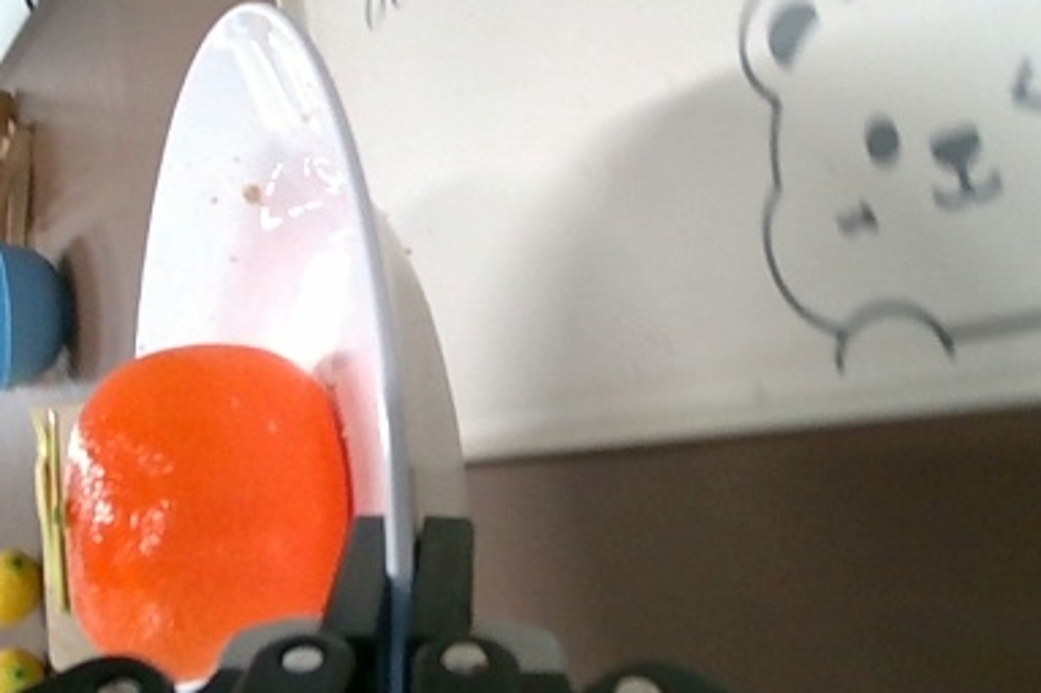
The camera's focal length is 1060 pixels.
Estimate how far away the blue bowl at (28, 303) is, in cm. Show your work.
Actual span ≈ 11.4 cm
Edges: (27, 248), (27, 379)
Apparent span = 379 - 248 = 131 px
Depth = focal length * actual span / apparent span = 1060 * 11.4 / 131 = 92.2 cm
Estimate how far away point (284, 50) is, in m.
0.212
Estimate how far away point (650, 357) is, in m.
0.308
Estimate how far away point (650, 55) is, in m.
0.306
